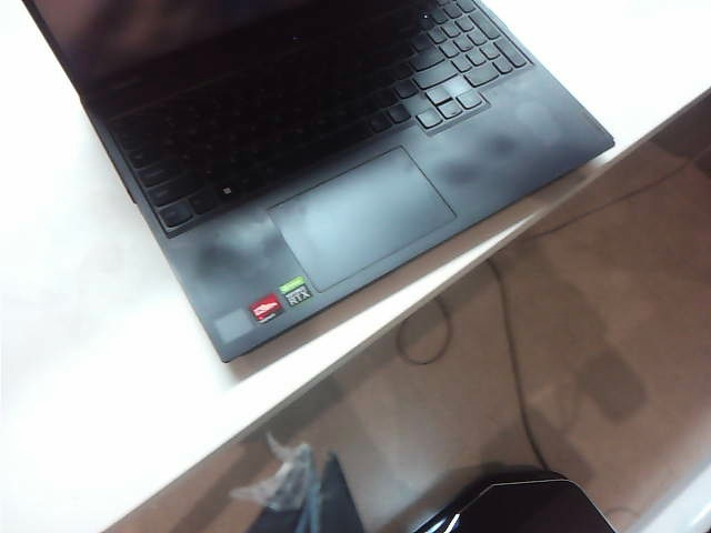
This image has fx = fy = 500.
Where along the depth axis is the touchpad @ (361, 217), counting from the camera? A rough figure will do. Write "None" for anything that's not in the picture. 37 centimeters
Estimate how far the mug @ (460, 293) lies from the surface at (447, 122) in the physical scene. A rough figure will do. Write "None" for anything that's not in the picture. None
